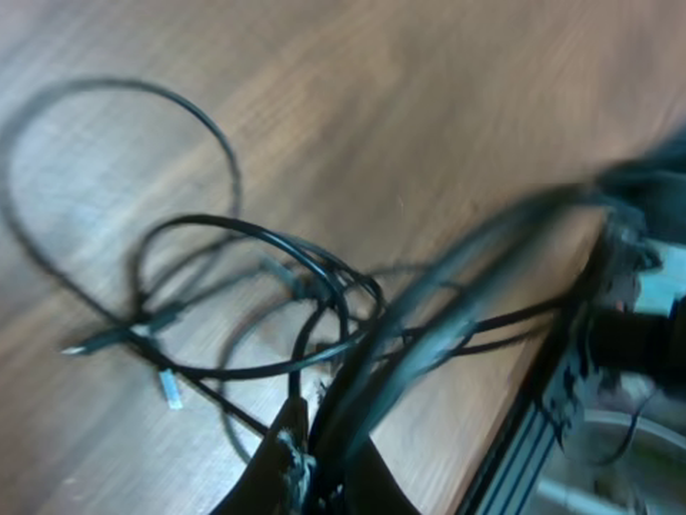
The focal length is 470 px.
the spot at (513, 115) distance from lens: 45.5 cm.
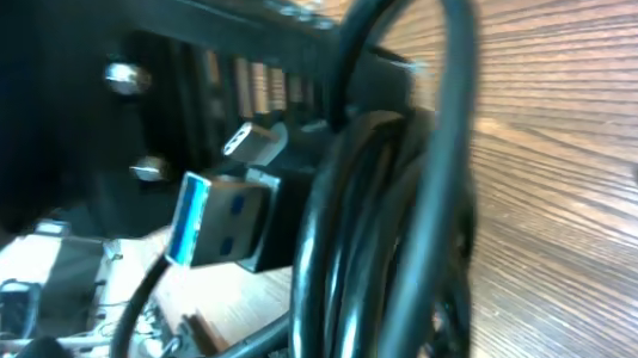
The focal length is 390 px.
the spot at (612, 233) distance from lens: 22.5 cm.
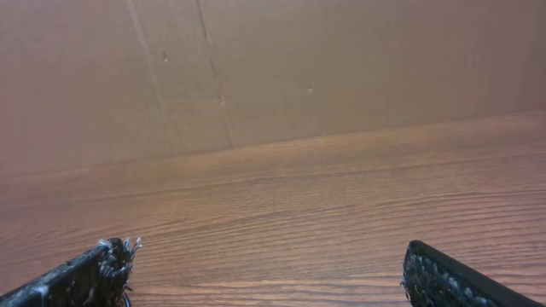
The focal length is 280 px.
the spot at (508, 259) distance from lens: 27.7 cm.
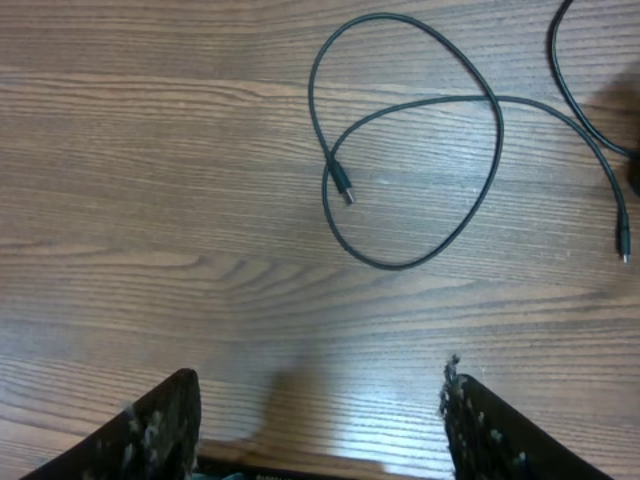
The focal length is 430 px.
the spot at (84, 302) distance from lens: 42.9 cm.
